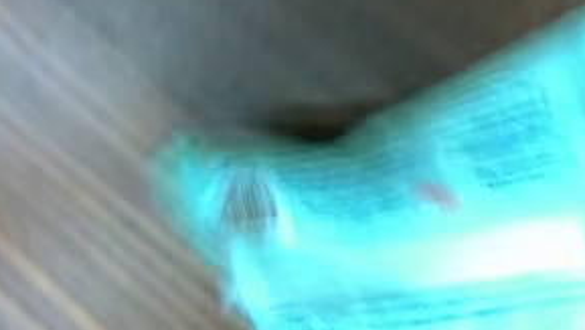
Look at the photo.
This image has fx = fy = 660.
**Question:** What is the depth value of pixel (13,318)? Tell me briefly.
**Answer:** The distance from the camera to pixel (13,318) is 28.0 centimetres.

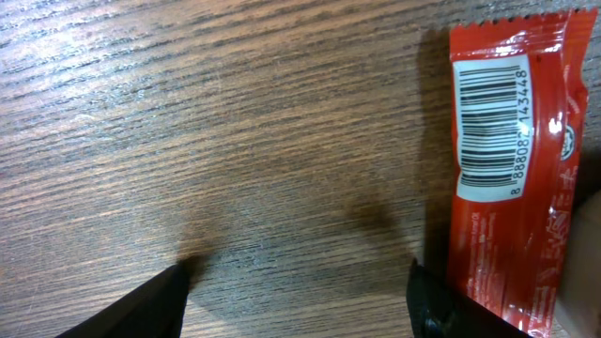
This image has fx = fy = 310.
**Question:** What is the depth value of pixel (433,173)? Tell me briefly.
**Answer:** The distance from the camera to pixel (433,173) is 8.3 centimetres.

